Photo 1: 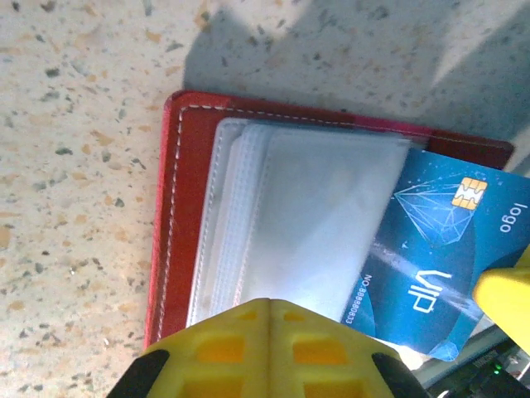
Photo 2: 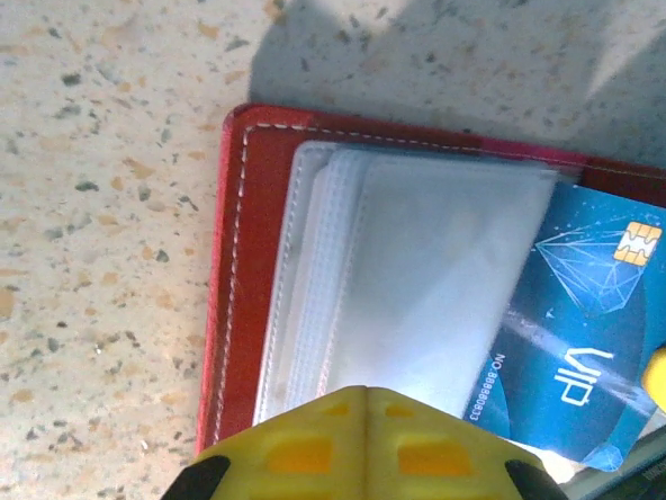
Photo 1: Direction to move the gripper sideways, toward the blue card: right.
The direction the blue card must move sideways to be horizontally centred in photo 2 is left.
